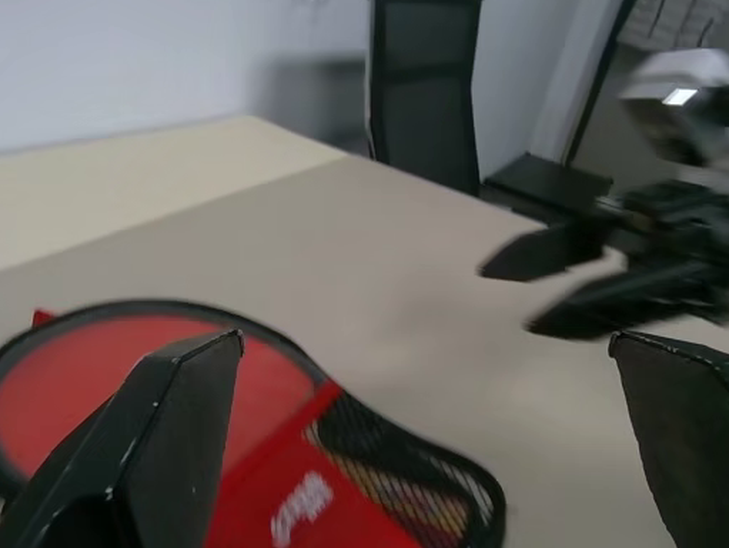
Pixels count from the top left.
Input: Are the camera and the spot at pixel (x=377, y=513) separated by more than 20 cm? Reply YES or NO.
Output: YES
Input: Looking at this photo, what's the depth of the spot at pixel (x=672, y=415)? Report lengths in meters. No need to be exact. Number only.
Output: 0.08
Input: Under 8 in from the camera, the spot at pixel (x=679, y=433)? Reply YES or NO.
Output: YES
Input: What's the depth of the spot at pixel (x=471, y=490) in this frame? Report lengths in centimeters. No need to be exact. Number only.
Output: 28
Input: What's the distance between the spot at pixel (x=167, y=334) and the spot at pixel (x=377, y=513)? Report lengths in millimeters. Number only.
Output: 182
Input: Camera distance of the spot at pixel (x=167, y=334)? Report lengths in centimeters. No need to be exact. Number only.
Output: 36
